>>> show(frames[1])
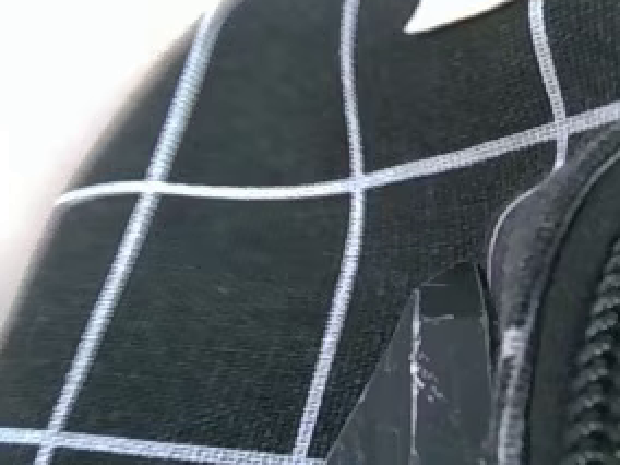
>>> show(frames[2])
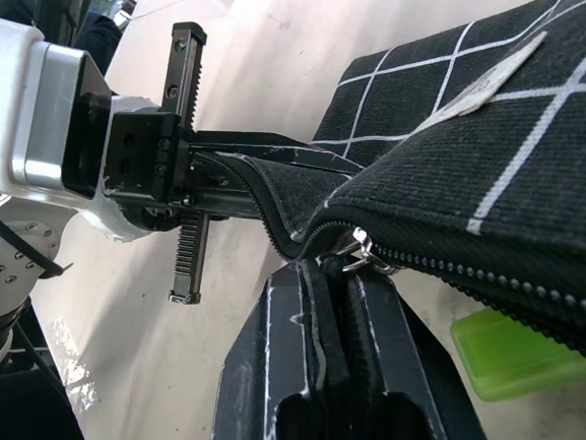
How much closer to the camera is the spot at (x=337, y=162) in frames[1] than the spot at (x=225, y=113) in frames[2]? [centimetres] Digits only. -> 17.6
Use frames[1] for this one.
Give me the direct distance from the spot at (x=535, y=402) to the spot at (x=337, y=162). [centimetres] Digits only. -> 7.5
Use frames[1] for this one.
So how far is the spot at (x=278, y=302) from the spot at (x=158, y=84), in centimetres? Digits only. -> 5.9
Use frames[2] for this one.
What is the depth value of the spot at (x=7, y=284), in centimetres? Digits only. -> 21.4
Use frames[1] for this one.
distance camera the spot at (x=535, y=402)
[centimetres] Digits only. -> 5.8
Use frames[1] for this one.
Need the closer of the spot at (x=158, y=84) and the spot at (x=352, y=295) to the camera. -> spot at (x=352, y=295)
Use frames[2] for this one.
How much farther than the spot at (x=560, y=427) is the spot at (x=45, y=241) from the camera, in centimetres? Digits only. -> 11.2
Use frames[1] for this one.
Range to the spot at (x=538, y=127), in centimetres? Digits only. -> 10.7
